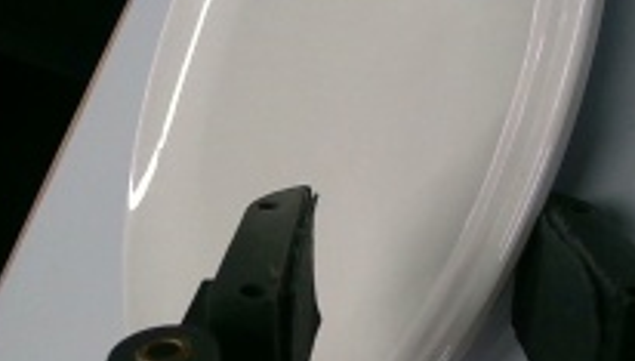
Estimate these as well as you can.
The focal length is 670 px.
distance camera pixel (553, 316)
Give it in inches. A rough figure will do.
I'd estimate 3 inches.
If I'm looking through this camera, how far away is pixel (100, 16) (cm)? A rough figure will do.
Approximately 149 centimetres.
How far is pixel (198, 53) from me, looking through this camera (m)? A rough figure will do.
That's 0.25 metres.
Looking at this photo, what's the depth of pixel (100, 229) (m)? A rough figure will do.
Roughly 0.36 metres from the viewpoint.
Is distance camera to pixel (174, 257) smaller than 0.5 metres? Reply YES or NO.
YES
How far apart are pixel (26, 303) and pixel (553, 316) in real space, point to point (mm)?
Just about 476 millimetres.
